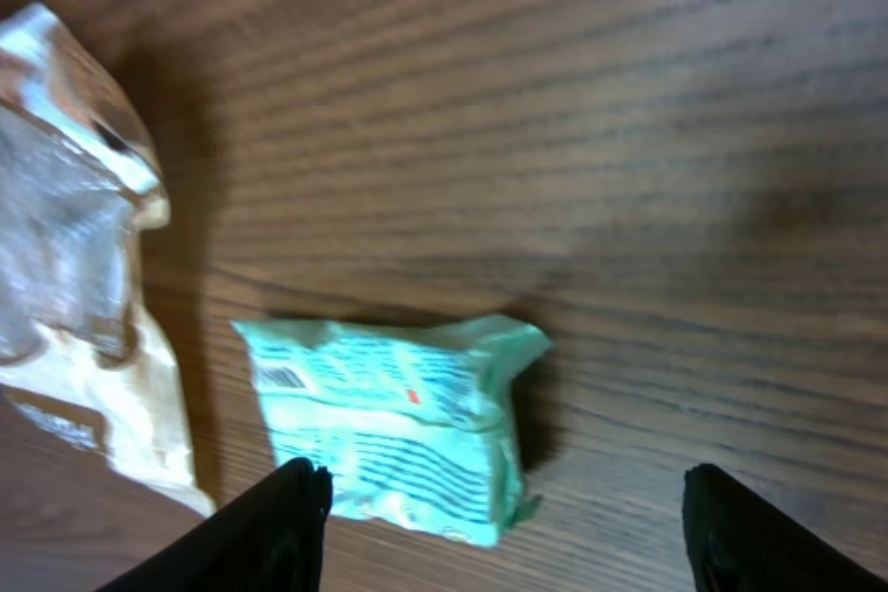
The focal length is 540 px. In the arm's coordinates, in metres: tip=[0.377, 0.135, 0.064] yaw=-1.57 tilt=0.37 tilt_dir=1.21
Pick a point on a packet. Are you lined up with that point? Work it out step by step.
Packet: at (383, 397)
Where the gripper would land: (602, 341)
Offset right in the image ≈ -0.061 m
Offset up in the image ≈ -0.018 m
Image right, in the arm's axes = (cos(yaw), sin(yaw)) = (cos(-1.57), sin(-1.57)) = (0.001, -1.000)
Image up, in the arm's axes = (-sin(yaw), cos(yaw)) = (1.000, 0.001)
Move = offset right × image right + offset up × image up = -0.061 × (0.001, -1.000) + (-0.018) × (1.000, 0.001) = (-0.018, 0.061) m
Goal = tip + move = (0.377, 0.135) + (-0.018, 0.061) = (0.359, 0.196) m
Distance to move = √((-0.018)² + 0.061²) = 0.064 m
Lined up (within 0.02 m)? 0.064 ≥ 0.02, so no
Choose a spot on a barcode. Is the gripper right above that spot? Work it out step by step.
Barcode: at (282, 377)
Where the gripper would land: (602, 341)
Offset right in the image ≈ -0.105 m
Offset up in the image ≈ -0.021 m
Image right, in the arm's axes = (cos(yaw), sin(yaw)) = (cos(-1.57), sin(-1.57)) = (0.001, -1.000)
Image up, in the arm's axes = (-sin(yaw), cos(yaw)) = (1.000, 0.001)
Move = offset right × image right + offset up × image up = -0.105 × (0.001, -1.000) + (-0.021) × (1.000, 0.001) = (-0.021, 0.105) m
Goal = tip + move = (0.377, 0.135) + (-0.021, 0.105) = (0.356, 0.240) m
Distance to move = √((-0.021)² + 0.105²) = 0.107 m
Lined up (within 0.02 m)? 0.107 ≥ 0.02, so no
